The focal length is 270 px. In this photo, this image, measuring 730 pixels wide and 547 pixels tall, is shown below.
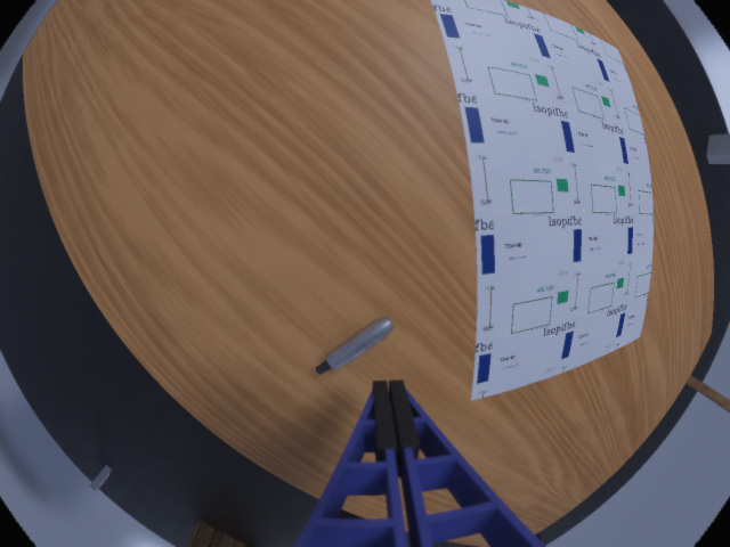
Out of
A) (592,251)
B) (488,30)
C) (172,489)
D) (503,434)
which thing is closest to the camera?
(488,30)

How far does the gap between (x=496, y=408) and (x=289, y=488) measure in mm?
1364

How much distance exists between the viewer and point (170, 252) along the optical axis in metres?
0.14

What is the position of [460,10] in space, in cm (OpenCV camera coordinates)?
(6.4, -17.8, 10.8)

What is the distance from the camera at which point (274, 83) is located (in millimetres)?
119

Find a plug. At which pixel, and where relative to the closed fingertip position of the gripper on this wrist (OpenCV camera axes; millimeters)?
(356, 344), offset (-14, -16, 31)

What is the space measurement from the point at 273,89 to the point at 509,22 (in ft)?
0.57

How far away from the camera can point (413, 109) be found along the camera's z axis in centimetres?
12.5

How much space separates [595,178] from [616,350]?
0.16 meters

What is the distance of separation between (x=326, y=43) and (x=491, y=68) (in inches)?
4.01

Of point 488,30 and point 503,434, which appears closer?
point 488,30

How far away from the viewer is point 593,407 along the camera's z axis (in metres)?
0.18

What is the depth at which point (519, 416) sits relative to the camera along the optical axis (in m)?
0.17

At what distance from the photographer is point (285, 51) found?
0.377ft

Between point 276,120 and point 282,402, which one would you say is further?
point 282,402

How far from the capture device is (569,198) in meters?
0.14

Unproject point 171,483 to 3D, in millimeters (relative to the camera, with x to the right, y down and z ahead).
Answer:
(-1288, 1402, 1031)

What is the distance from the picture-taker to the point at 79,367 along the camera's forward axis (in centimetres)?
85.3
